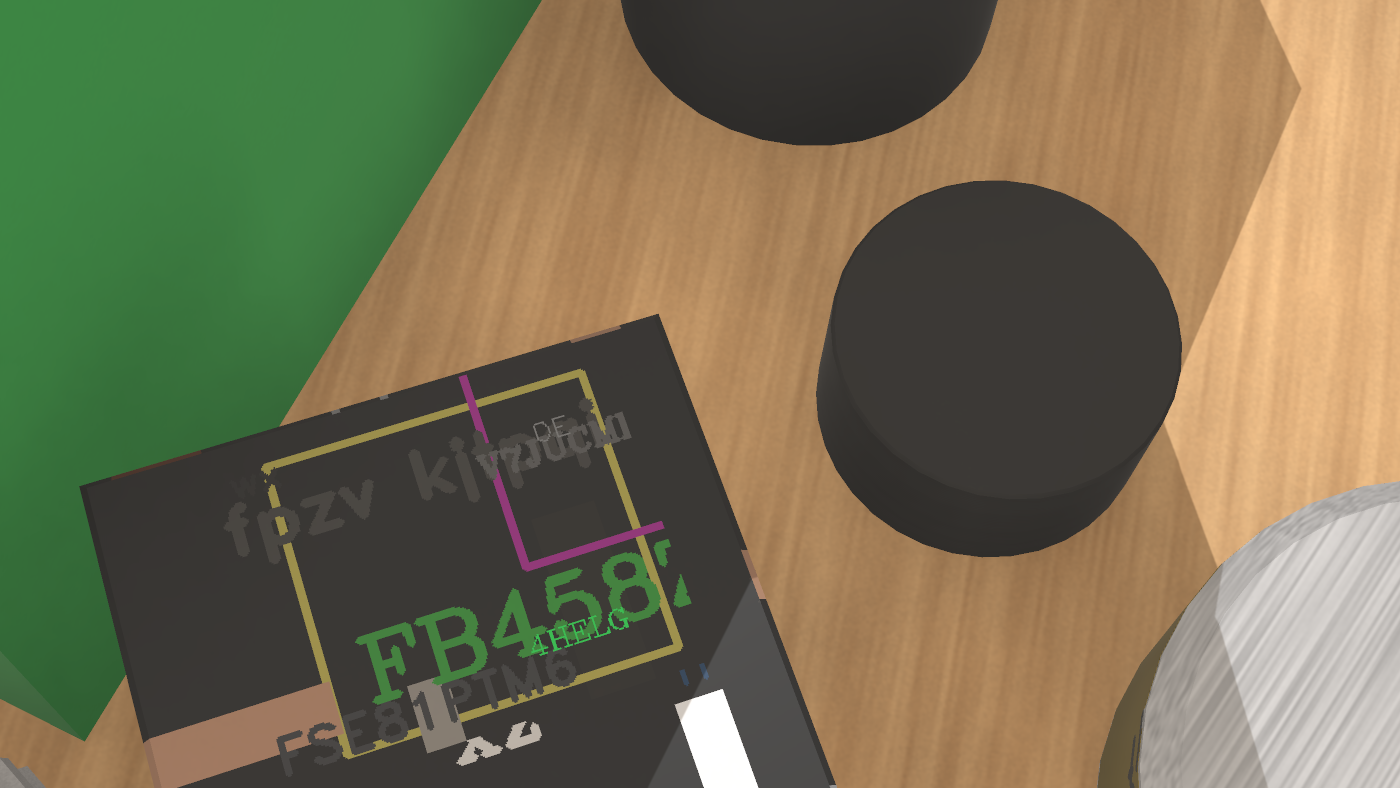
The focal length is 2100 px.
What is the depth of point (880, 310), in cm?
28.5
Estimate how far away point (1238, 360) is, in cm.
31.1
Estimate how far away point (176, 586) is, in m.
0.22
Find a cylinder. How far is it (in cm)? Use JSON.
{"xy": [995, 367], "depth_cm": 28.2}
